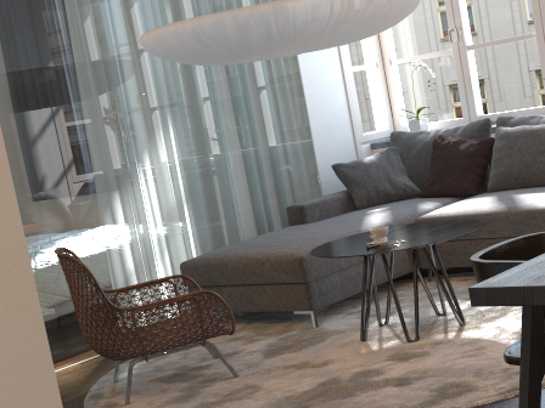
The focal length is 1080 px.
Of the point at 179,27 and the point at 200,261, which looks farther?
the point at 200,261

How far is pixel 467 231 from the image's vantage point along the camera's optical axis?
16.0 feet

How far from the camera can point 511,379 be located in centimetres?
402

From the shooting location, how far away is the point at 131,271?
6.29m

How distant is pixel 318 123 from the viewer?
24.8 ft

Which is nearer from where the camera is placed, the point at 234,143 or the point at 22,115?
the point at 22,115

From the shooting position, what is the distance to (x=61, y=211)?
19.6 feet

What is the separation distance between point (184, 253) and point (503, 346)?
2576 mm

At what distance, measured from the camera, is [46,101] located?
19.6 ft

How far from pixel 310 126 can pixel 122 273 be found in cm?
192

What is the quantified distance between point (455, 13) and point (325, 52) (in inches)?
38.1

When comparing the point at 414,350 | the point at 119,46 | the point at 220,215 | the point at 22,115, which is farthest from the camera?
the point at 220,215

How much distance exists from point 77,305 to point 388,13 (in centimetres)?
201

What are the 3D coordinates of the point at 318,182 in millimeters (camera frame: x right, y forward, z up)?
(321, 7504, 147)

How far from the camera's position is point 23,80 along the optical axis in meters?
5.88

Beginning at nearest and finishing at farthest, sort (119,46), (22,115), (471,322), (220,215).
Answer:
(471,322) < (22,115) < (119,46) < (220,215)

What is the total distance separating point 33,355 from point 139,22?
564 cm

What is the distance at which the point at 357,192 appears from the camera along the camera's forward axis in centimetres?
706

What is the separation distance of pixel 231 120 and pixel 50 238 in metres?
1.56

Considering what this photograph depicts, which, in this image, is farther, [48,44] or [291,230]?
[291,230]

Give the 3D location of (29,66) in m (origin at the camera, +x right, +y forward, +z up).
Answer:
(-1.28, 5.91, 0.73)

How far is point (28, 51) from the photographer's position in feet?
19.4

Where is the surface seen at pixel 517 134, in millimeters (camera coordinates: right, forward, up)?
(1521, 6590, 436)
